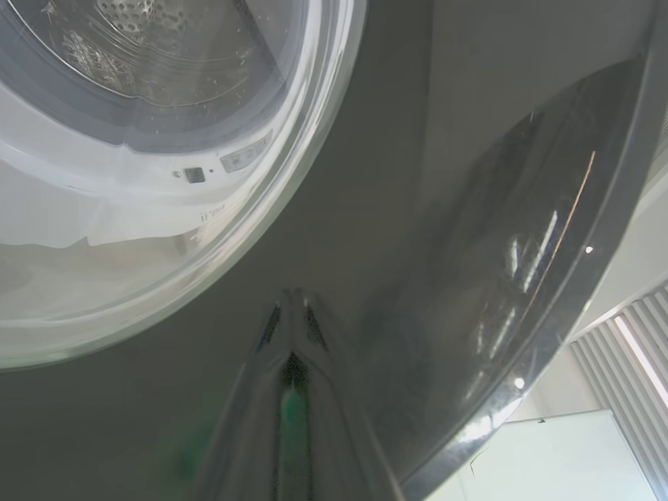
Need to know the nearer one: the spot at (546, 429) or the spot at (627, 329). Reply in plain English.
That would be the spot at (546, 429).

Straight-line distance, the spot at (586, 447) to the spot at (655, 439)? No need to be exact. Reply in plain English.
Roughly 0.9m.

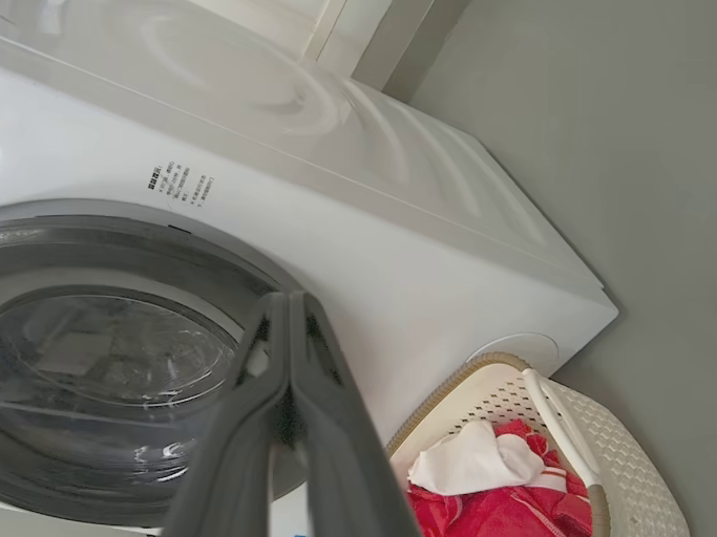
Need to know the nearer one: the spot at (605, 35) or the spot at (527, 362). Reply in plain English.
That would be the spot at (527, 362).

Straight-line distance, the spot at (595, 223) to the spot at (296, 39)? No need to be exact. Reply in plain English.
Roughly 0.9m.

